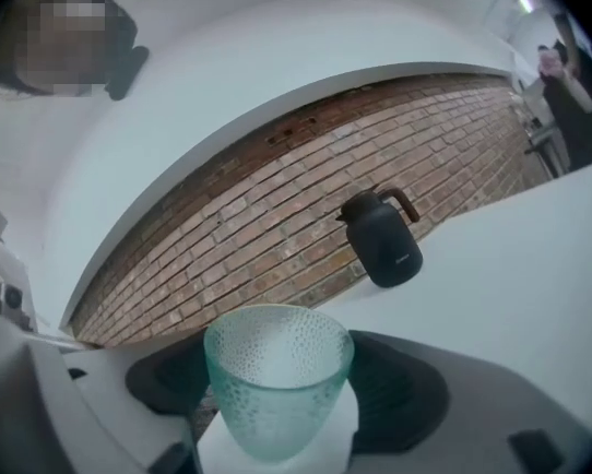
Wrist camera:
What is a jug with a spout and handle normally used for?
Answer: Holding and pouring drinks
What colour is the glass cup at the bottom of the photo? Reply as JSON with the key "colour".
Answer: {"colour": "light green"}
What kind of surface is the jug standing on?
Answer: It is standing on a plain white surface.
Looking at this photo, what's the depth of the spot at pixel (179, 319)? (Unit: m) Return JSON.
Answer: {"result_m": 0.535}
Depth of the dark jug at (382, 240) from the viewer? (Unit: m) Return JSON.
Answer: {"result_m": 0.322}
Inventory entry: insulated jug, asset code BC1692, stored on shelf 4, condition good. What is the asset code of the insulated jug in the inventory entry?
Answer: BC1692
